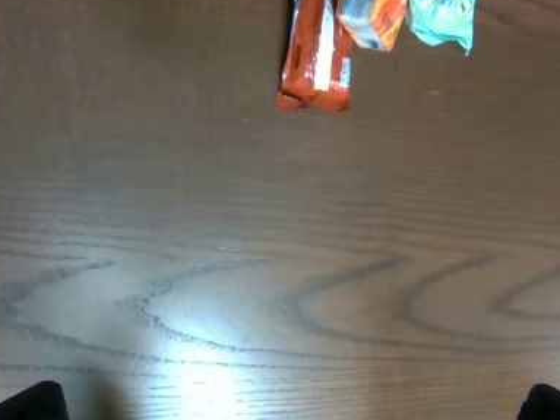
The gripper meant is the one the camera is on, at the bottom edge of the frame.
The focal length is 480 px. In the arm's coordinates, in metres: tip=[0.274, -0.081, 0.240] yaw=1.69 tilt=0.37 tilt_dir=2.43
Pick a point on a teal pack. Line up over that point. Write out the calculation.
Teal pack: at (440, 12)
Where the gripper would land: (188, 216)
Gap right in the picture ≈ 0.157 m
Gap up in the picture ≈ 0.134 m
Picture right, in the arm's axes = (cos(yaw), sin(yaw)) = (cos(1.69), sin(1.69)) = (-0.119, 0.993)
Picture up, in the arm's axes = (-sin(yaw), cos(yaw)) = (-0.993, -0.119)
Move = gap right · picture right + gap up · picture up = 0.157 · (-0.119, 0.993) + 0.134 · (-0.993, -0.119) = (-0.152, 0.140) m
New position = tip + move = (0.274, -0.081) + (-0.152, 0.140) = (0.122, 0.059) m
Distance to move = √((-0.152)² + 0.140²) = 0.207 m
Lined up before moving (within 0.02 m)? 0.207 ≥ 0.02, so no
